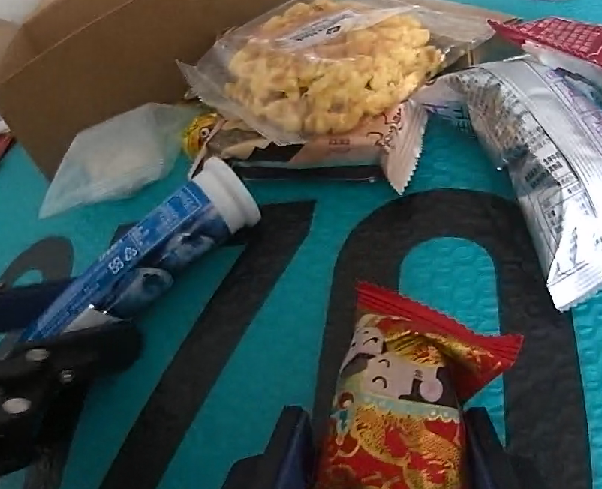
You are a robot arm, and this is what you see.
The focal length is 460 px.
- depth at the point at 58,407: 0.168 m
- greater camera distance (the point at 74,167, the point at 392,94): The point at 74,167
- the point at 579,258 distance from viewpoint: 0.123 m
